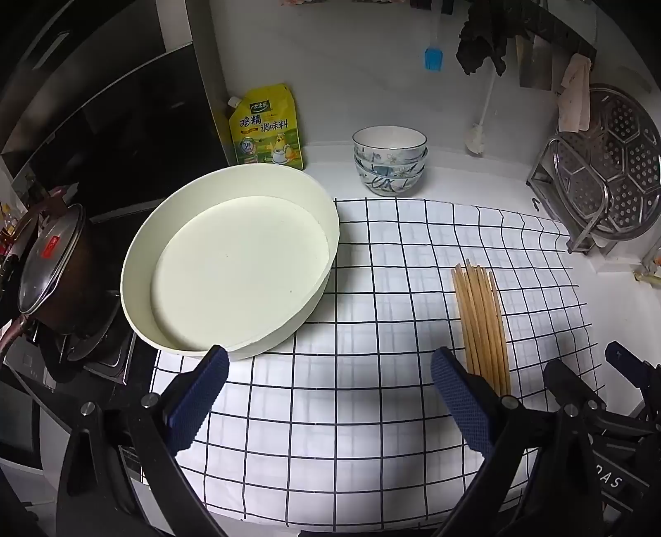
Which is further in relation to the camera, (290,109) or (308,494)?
(290,109)

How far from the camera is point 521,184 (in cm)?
45.3

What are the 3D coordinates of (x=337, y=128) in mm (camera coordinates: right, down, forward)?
(14, -280, 420)

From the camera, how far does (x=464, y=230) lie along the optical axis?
36.2 centimetres

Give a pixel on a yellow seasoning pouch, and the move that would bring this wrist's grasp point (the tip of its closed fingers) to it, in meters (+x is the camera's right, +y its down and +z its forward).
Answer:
[269, 128], offset (-0.111, -0.307, 0.267)

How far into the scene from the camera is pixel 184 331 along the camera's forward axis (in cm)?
26.7

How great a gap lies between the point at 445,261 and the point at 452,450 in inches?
9.90

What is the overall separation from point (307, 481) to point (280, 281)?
9.12 inches

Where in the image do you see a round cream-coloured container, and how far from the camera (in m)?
[231,264], 0.317 m

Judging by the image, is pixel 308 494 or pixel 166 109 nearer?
pixel 308 494

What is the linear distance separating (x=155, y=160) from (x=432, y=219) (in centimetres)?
51.2

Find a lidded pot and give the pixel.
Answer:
(49, 269)

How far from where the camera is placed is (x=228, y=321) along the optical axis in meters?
0.274

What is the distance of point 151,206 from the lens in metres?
0.443

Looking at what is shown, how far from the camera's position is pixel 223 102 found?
33.7cm

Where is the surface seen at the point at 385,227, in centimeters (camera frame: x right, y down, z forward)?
(8.3, -7.3, 36.6)

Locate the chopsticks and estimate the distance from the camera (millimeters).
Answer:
[481, 326], 279 millimeters

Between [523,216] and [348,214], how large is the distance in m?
0.317

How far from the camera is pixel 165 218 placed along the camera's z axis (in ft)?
1.073

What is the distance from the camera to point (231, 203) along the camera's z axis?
1.249 ft
